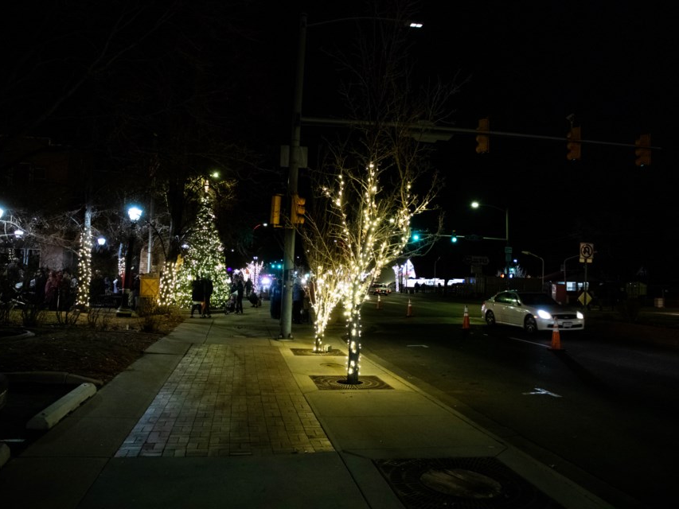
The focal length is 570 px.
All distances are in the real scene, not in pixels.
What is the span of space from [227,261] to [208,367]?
1238 inches

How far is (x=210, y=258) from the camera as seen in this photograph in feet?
82.8

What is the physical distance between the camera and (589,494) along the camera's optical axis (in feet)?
15.7

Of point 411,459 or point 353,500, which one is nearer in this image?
point 353,500

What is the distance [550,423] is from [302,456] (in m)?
3.76

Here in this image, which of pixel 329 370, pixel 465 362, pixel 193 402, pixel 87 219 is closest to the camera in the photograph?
pixel 193 402

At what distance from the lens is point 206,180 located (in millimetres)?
22487

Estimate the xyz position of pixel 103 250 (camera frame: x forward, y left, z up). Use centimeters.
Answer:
(4054, 1684, 31)

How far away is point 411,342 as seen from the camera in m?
17.1

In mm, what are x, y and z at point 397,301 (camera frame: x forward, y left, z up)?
(47901, -4931, -3951)

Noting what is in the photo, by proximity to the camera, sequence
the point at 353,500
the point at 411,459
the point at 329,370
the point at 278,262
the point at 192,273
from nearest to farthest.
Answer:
the point at 353,500 < the point at 411,459 < the point at 329,370 < the point at 192,273 < the point at 278,262

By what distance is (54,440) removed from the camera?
19.1 feet

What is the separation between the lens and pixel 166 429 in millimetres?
6432

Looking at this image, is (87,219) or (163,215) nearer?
(87,219)

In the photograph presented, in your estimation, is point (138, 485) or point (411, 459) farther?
point (411, 459)

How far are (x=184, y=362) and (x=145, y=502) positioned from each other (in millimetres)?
7157

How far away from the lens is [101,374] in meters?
9.32

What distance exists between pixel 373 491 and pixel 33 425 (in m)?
3.87

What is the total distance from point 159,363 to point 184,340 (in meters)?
3.83

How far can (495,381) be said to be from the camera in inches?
420

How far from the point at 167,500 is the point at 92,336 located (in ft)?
30.0

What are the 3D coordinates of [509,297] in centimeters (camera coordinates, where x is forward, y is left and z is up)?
(2102, -636, -159)

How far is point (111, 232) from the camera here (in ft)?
99.2
